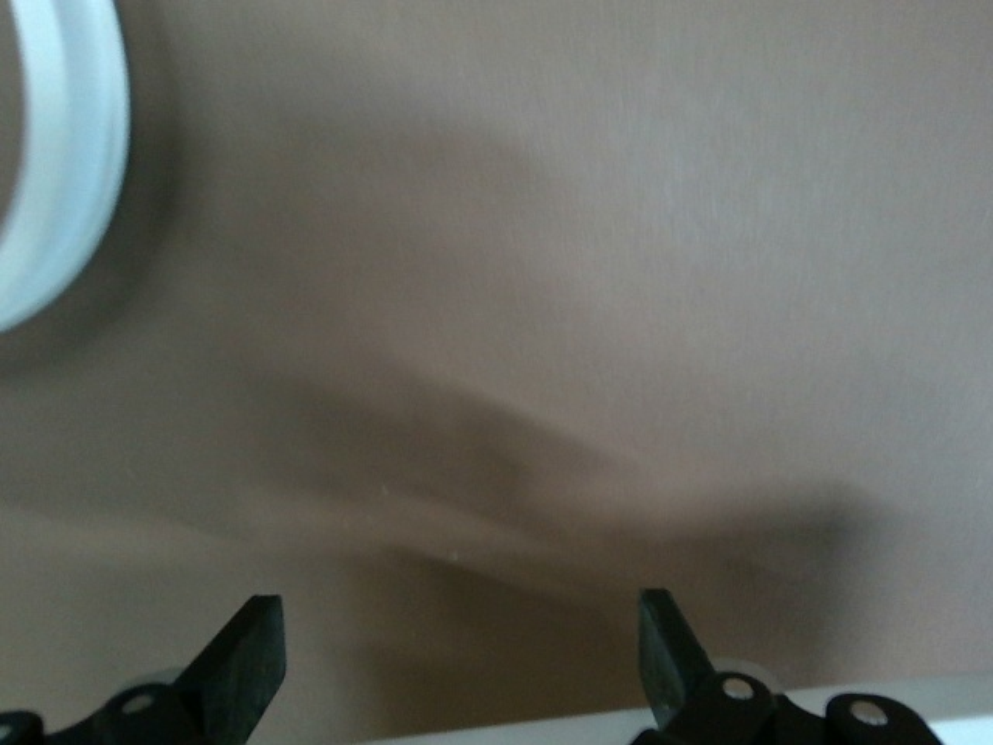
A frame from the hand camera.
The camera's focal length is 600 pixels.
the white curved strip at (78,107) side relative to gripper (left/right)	left
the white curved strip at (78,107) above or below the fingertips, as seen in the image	above
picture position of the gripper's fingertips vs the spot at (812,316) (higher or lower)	lower
